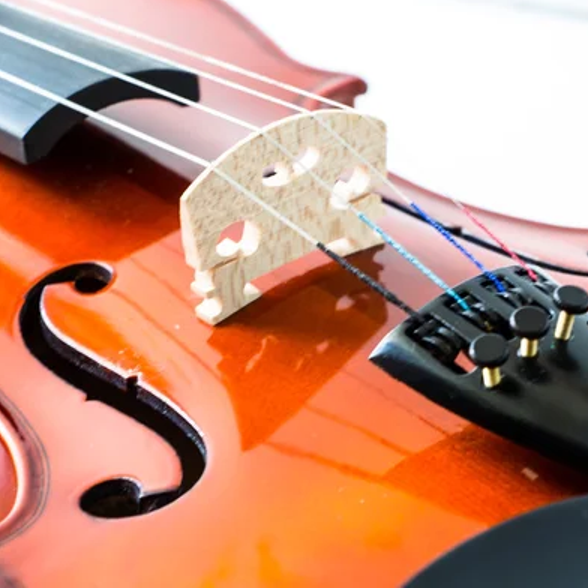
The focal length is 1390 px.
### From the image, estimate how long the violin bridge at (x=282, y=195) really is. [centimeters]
5 centimetres

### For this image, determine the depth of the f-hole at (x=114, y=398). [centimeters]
25 centimetres

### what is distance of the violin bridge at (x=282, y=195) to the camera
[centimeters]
26 centimetres

